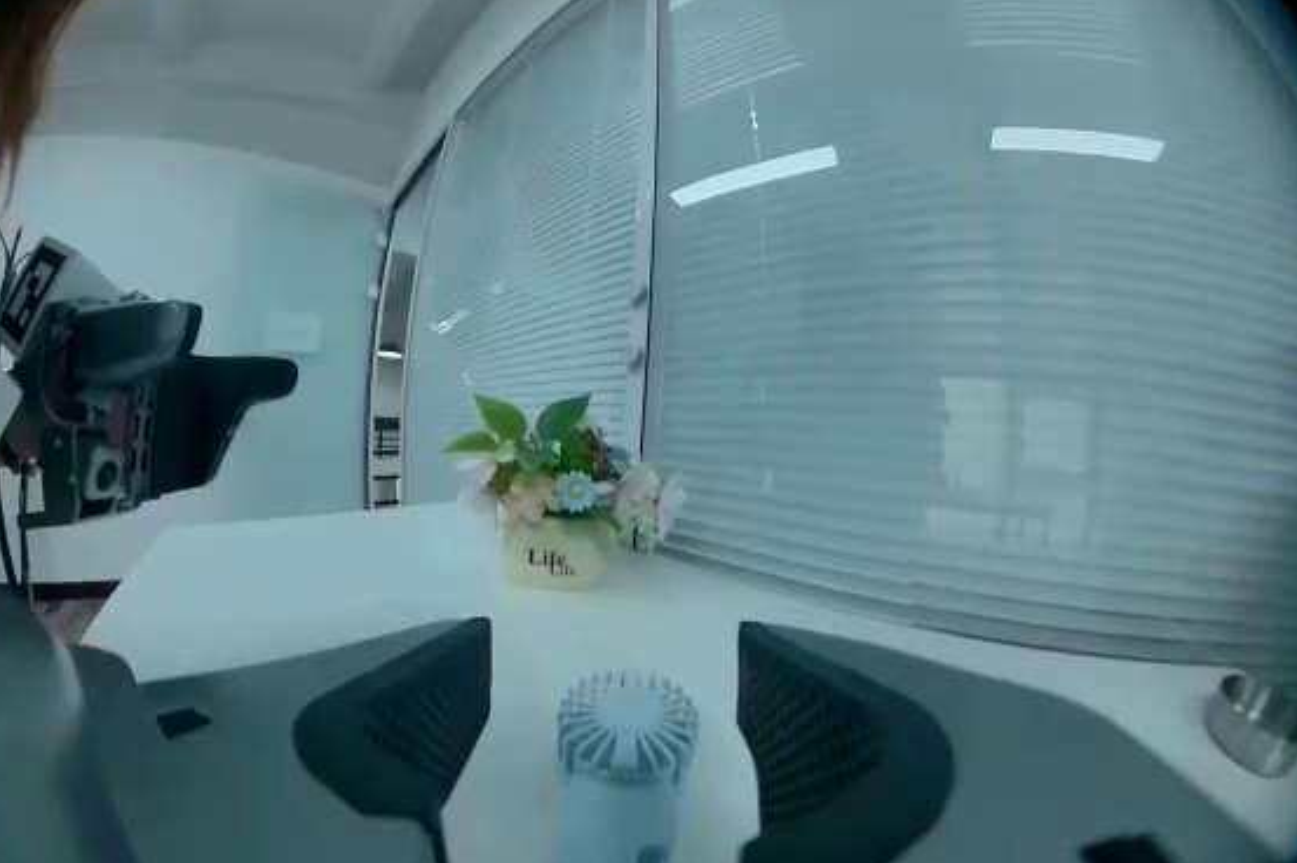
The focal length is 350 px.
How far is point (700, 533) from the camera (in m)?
0.457
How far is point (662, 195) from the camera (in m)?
0.472
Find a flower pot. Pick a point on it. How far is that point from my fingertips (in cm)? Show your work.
Where the fingertips would meet: at (587, 618), depth ≈ 10.7 cm
Flower pot: at (557, 556), depth ≈ 34.9 cm
Forward = object depth - fingertip depth = 34.9 - 10.7 = 24.2 cm
Right of the fingertips ≈ -4.6 cm
Down from the fingertips ≈ 5.3 cm
Distance = √(forward² + right² + down²) = √(24.2² + (-4.6)² + 5.3²) = 25.2 cm
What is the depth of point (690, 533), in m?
0.466
